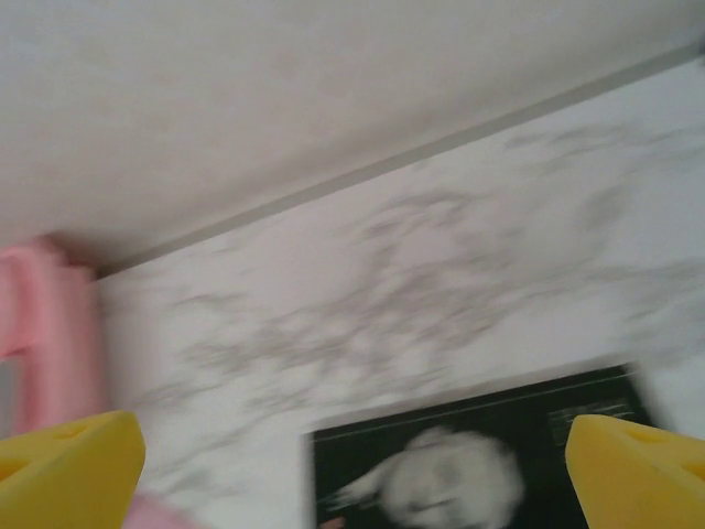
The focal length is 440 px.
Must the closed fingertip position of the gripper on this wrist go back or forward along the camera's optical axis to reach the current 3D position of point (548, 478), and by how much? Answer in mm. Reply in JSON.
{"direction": "forward", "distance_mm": 144}

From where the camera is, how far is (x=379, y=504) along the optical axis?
26.5 centimetres

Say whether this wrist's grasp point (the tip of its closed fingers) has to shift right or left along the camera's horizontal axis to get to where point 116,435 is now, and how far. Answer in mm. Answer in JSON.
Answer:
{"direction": "left", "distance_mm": 47}

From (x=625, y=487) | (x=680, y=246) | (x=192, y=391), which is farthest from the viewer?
(x=192, y=391)

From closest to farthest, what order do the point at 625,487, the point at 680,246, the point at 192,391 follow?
the point at 625,487 → the point at 680,246 → the point at 192,391

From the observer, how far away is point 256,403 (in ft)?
1.118

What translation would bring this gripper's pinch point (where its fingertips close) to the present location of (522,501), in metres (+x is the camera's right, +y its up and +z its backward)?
(0.093, -0.093, -0.142)

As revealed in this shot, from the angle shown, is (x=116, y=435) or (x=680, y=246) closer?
(x=116, y=435)

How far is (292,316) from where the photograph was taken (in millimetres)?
375

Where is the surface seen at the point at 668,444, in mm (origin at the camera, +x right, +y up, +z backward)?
(55, -31, -75)

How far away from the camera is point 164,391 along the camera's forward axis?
0.378 metres

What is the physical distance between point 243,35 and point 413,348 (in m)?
0.273

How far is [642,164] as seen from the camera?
0.337 meters

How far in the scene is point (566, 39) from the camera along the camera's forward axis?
0.380 m

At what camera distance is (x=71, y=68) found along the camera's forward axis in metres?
0.336

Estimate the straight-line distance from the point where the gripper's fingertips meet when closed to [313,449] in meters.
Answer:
0.227

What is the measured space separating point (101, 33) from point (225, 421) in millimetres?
308

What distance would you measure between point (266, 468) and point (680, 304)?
0.298m

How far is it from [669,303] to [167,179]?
0.434 meters

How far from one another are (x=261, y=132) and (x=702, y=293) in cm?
36.5

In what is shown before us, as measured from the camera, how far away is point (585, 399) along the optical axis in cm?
25.3

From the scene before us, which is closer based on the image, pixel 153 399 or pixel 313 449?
pixel 313 449

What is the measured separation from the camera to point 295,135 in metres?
0.416

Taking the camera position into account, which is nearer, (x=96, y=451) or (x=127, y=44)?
(x=96, y=451)

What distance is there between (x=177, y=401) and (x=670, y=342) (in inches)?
14.39

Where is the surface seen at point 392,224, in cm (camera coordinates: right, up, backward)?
(3.6, 3.9, -39.4)

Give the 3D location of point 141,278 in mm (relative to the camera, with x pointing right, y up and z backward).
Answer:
(-232, -11, -475)
